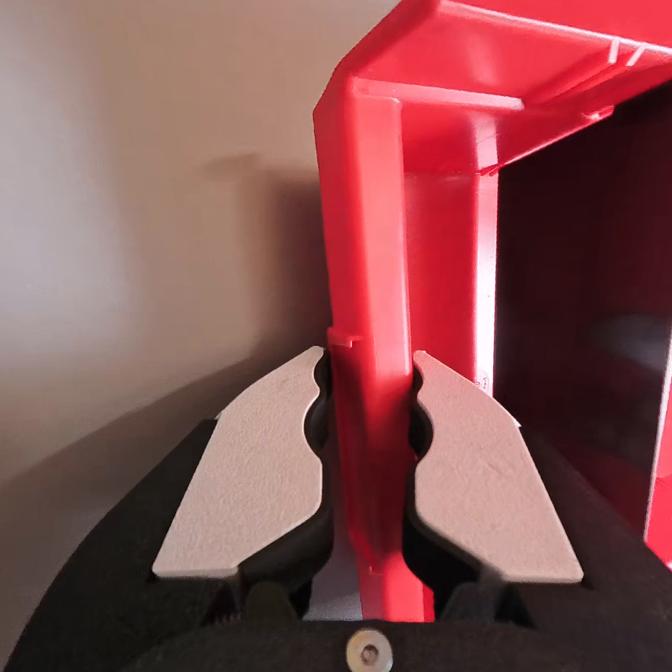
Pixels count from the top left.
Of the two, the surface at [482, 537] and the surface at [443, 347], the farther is the surface at [443, 347].
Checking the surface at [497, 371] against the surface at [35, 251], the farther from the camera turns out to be the surface at [497, 371].
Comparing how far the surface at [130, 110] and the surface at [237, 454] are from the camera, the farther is the surface at [130, 110].
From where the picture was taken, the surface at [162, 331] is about 0.14 meters away.
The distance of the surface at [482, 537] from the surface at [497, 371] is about 0.12 meters.
